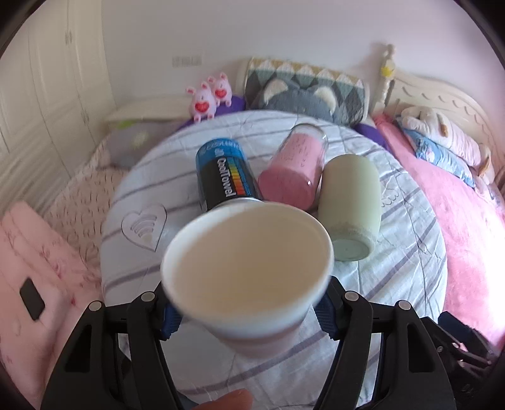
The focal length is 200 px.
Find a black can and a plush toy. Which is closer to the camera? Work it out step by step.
Black can: pixel (225, 175), depth ≈ 17.9 cm
Plush toy: pixel (202, 106), depth ≈ 67.2 cm
Comparison: 17.9 < 67.2
Answer: black can
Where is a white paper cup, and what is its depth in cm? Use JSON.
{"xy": [255, 306], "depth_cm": 6.1}
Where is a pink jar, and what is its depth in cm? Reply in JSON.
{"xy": [290, 180], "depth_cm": 19.7}
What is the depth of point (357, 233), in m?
0.150
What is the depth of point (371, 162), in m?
0.192
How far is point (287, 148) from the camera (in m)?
0.220
